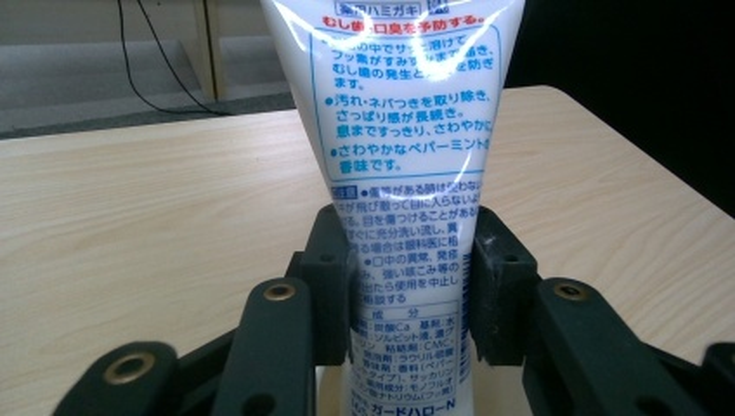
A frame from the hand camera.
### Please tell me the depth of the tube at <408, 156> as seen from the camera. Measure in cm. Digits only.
7.9

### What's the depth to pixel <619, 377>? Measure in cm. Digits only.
5.3

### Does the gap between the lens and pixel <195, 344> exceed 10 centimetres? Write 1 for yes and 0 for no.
1

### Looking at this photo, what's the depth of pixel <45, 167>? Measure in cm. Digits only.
25.6

